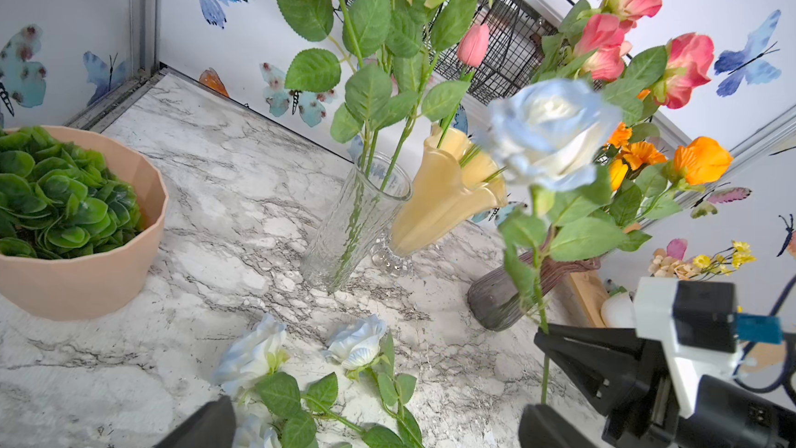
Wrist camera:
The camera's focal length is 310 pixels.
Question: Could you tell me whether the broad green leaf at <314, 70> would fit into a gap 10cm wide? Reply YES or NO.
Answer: YES

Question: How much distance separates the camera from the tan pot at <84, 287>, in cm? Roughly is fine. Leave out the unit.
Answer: 26

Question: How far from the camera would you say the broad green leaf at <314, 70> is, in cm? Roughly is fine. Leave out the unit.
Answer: 26

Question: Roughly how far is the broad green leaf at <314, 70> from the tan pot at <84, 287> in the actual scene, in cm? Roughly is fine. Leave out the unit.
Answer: 26

